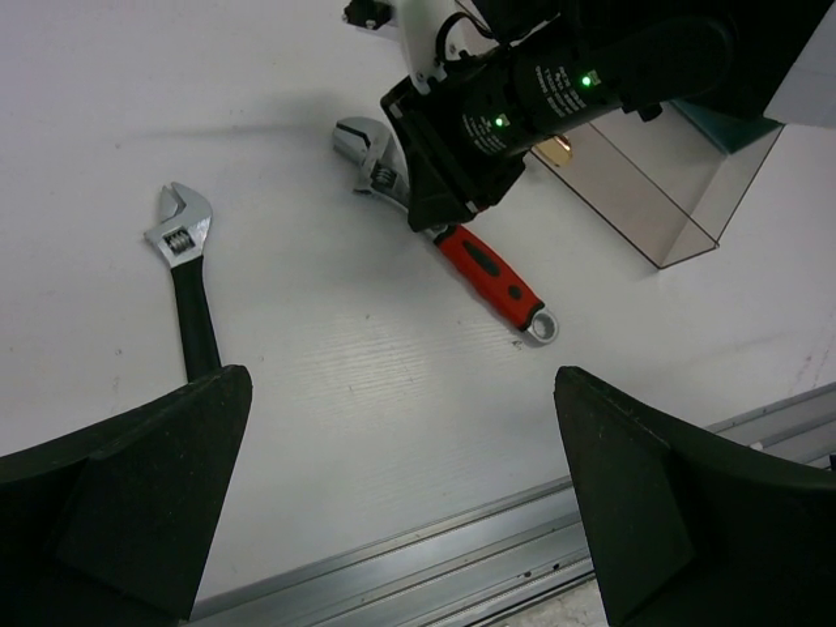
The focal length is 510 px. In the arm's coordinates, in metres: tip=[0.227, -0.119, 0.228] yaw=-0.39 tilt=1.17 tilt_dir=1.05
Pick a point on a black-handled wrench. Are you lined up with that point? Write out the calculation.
Black-handled wrench: at (178, 238)
Spot straight below the gripper: (317, 426)
Error right in the picture ≈ -0.104 m
Error up in the picture ≈ 0.127 m
Picture right, in the arm's axes = (cos(yaw), sin(yaw)) = (cos(-0.39), sin(-0.39)) = (0.925, -0.380)
Picture up, in the arm's axes = (-sin(yaw), cos(yaw)) = (0.380, 0.925)
Move = error right × picture right + error up × picture up = -0.104 × (0.925, -0.380) + 0.127 × (0.380, 0.925) = (-0.048, 0.157) m
Goal = tip + move = (0.227, -0.119) + (-0.048, 0.157) = (0.179, 0.038) m
Distance to move = √((-0.048)² + 0.157²) = 0.164 m
Lined up (within 0.02 m)? 0.164 ≥ 0.02, so no
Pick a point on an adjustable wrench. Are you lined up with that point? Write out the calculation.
Adjustable wrench: at (363, 140)
Spot straight below the gripper: (317, 426)
Error right in the picture ≈ 0.024 m
Error up in the picture ≈ 0.227 m
Picture right, in the arm's axes = (cos(yaw), sin(yaw)) = (cos(-0.39), sin(-0.39)) = (0.925, -0.380)
Picture up, in the arm's axes = (-sin(yaw), cos(yaw)) = (0.380, 0.925)
Move = error right × picture right + error up × picture up = 0.024 × (0.925, -0.380) + 0.227 × (0.380, 0.925) = (0.108, 0.201) m
Goal = tip + move = (0.227, -0.119) + (0.108, 0.201) = (0.335, 0.082) m
Distance to move = √(0.108² + 0.201²) = 0.228 m
Lined up (within 0.02 m)? 0.228 ≥ 0.02, so no
